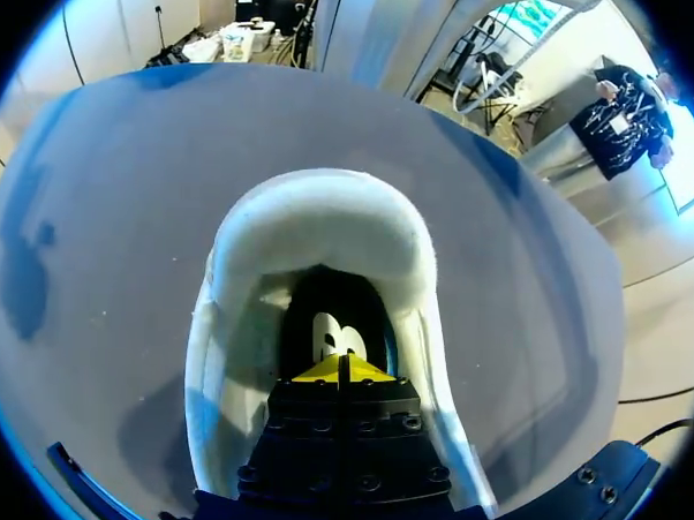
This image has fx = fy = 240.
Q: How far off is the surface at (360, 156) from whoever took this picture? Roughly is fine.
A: About 0.19 m
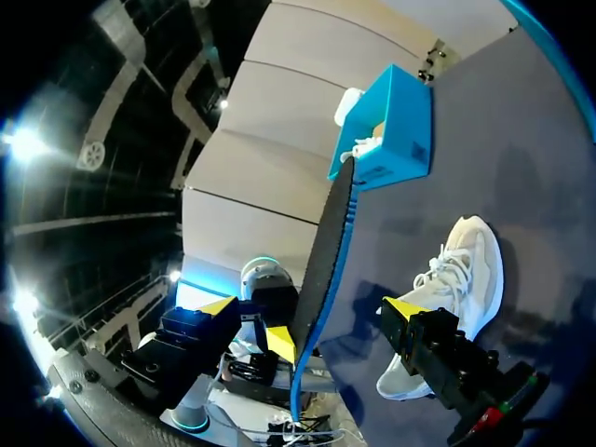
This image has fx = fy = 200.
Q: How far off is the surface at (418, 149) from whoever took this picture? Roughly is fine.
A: About 0.37 m
